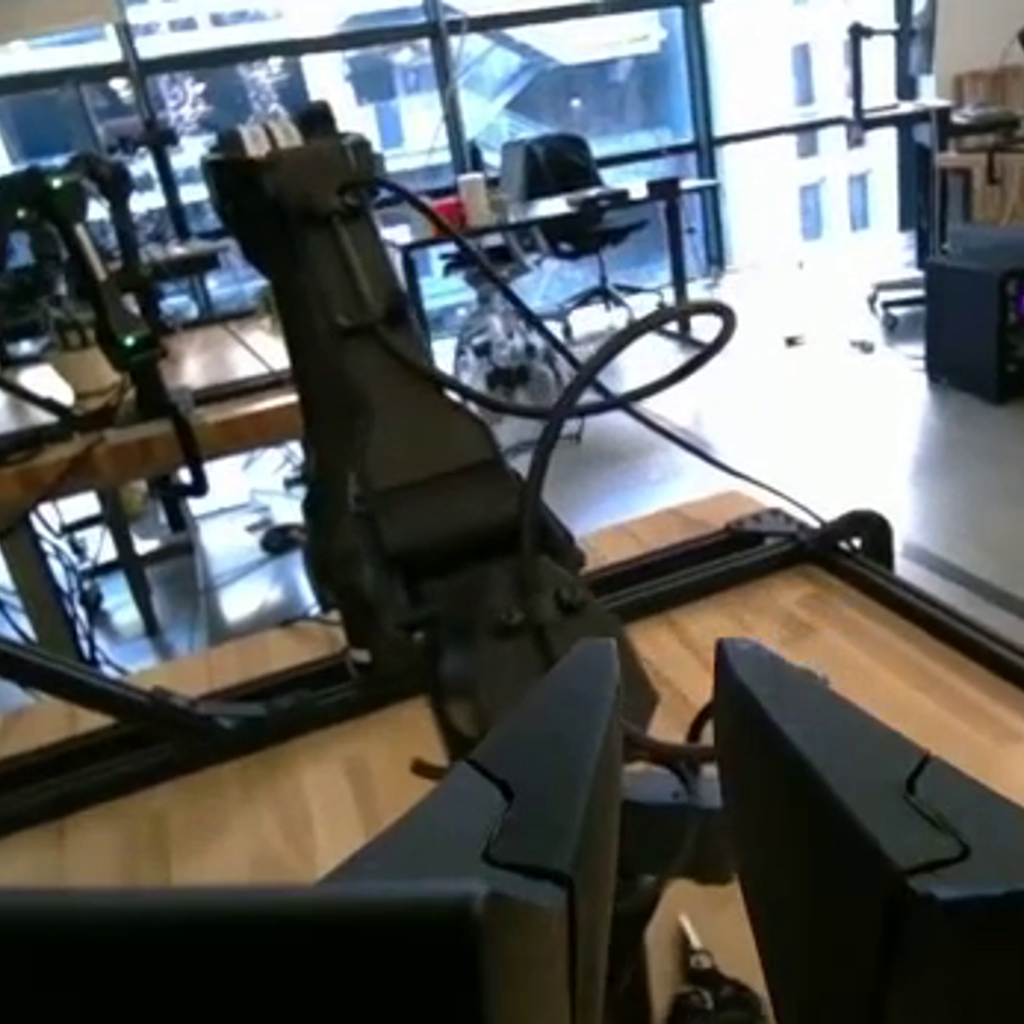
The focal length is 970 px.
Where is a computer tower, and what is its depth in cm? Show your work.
Pixel: (1007, 320)
Edges: (985, 399), (991, 263)
Apparent size = √((991 − 985)² + (399 − 263)²) = 136 px
Real size ≈ 48.1 cm
Distance = focal length × real size / apparent size = 970 × 48.1 / 136 = 343.1 cm
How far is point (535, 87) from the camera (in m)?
4.64
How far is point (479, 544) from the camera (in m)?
0.39
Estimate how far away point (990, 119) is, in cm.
367.6
